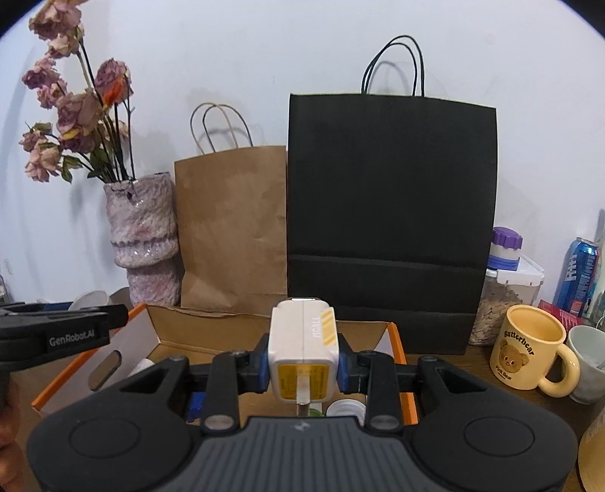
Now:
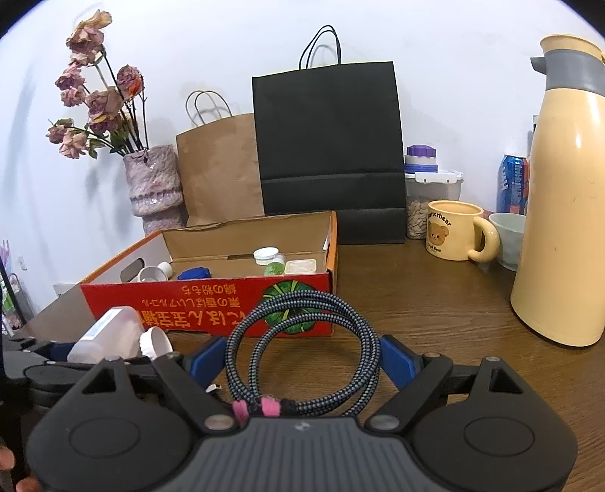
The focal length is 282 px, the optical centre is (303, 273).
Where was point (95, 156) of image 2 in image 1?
[69, 179]
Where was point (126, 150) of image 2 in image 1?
[107, 177]
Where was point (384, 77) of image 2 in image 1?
[483, 128]
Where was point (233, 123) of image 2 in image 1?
[254, 157]
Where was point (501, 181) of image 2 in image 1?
[567, 269]
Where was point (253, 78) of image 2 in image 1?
[292, 97]
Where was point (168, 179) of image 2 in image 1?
[159, 223]
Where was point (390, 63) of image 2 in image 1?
[492, 110]
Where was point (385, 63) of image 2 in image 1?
[485, 109]
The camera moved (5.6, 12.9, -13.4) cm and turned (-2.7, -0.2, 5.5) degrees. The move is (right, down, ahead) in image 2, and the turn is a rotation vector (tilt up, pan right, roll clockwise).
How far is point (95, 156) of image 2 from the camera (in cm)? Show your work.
Same point in image 1: (69, 179)
Lens distortion: too large to triangulate
Depth by eye ≈ 47.2 cm
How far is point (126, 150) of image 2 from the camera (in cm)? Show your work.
Same point in image 1: (107, 177)
Lens distortion: too large to triangulate
Depth by eye ≈ 51.0 cm
